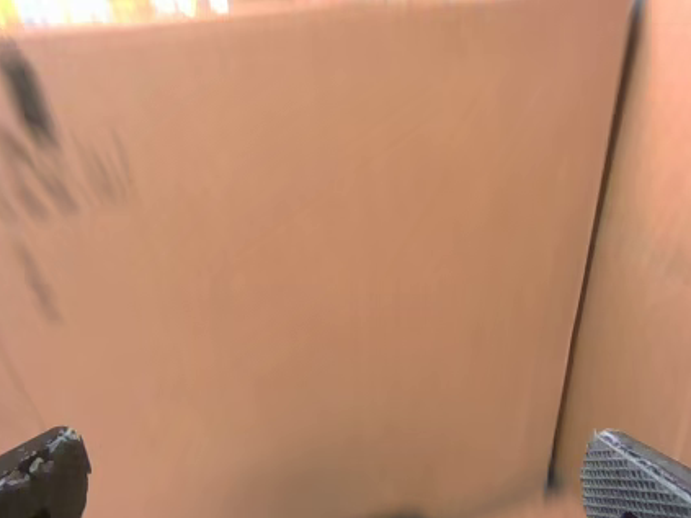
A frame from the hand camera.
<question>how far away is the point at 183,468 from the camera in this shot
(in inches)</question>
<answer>Roughly 23.7 inches</answer>
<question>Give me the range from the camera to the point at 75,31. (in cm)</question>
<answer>Roughly 38.4 centimeters</answer>
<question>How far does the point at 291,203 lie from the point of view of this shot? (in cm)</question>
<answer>Roughly 50.6 centimeters</answer>
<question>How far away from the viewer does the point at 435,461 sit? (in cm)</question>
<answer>Roughly 75.6 centimeters</answer>
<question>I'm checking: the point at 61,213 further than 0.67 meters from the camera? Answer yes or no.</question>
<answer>No</answer>
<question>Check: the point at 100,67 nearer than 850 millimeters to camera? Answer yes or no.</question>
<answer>Yes</answer>
